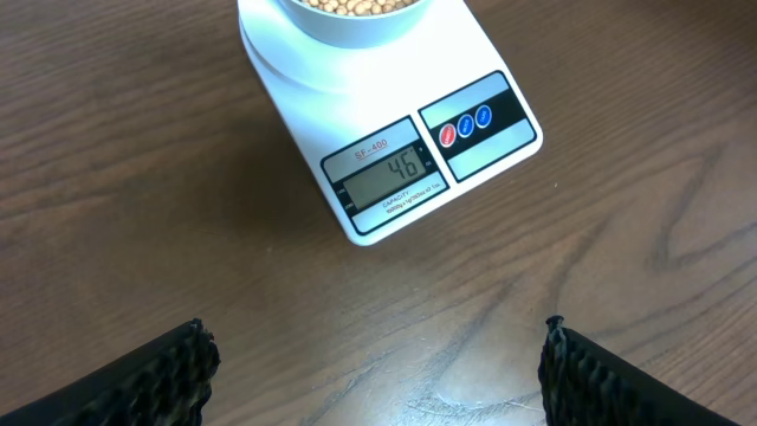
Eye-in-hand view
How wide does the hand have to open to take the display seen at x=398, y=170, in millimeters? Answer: 20 millimeters
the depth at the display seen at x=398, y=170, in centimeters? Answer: 24.8 centimeters
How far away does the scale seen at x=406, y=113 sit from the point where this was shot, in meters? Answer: 0.252 meters
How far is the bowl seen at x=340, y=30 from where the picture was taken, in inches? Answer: 8.1 inches
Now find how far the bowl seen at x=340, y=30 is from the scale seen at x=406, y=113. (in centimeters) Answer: 6.8 centimeters
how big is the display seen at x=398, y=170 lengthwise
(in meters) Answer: 0.051 meters
